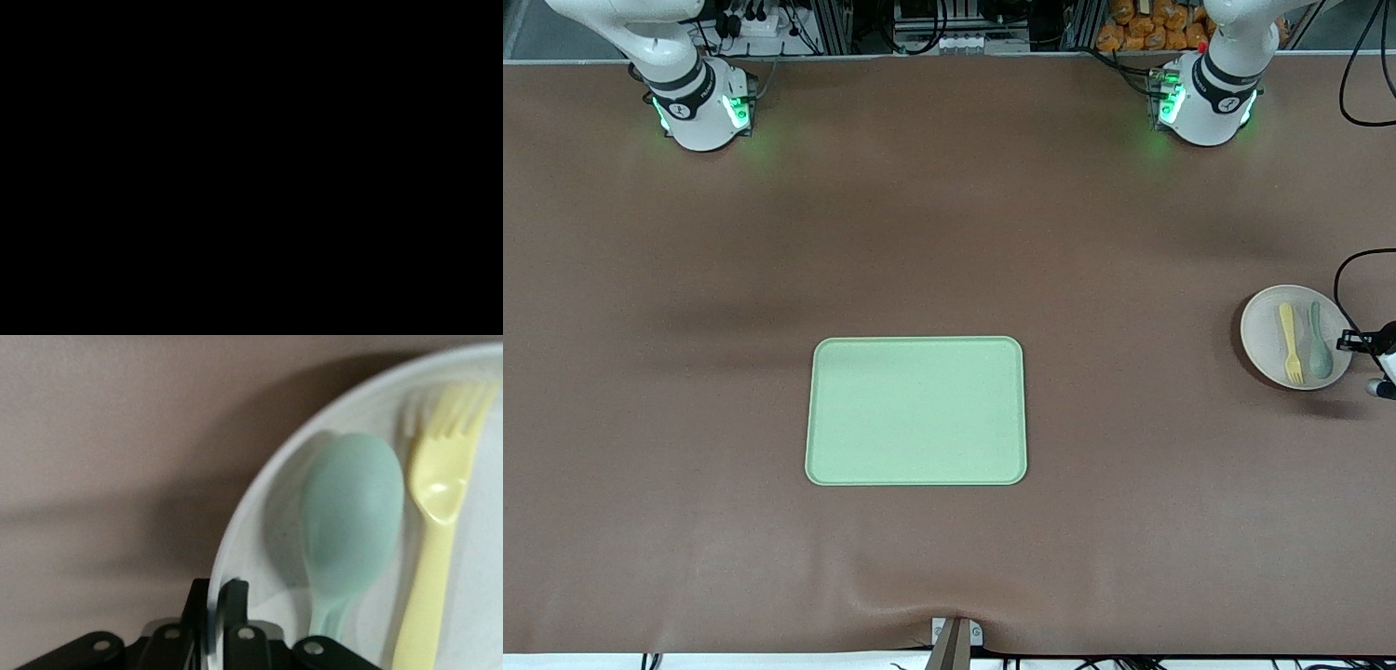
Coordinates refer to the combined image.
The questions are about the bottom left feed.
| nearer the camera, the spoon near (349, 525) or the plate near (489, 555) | spoon |
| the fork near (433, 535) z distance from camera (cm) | 16.5 |
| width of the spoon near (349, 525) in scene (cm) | 3.6 |
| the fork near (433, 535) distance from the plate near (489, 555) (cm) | 3.8 |
